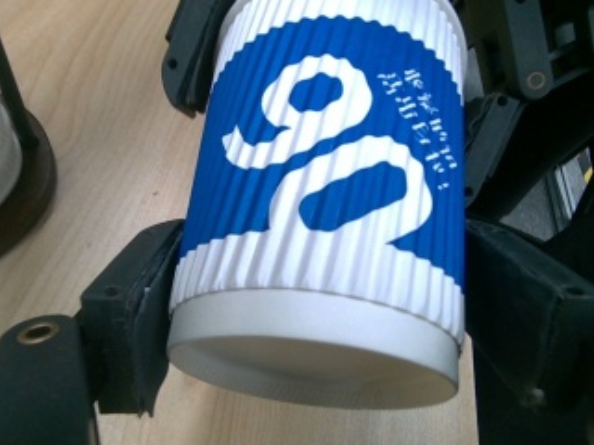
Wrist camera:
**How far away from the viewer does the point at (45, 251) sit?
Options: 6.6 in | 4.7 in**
6.6 in

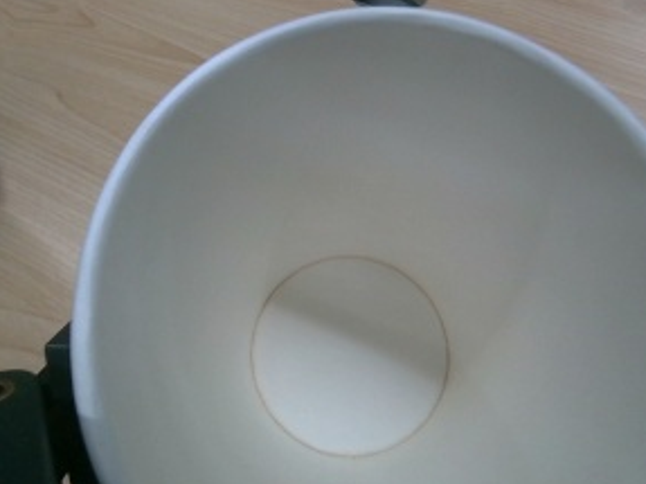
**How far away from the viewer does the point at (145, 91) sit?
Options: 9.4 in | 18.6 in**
9.4 in

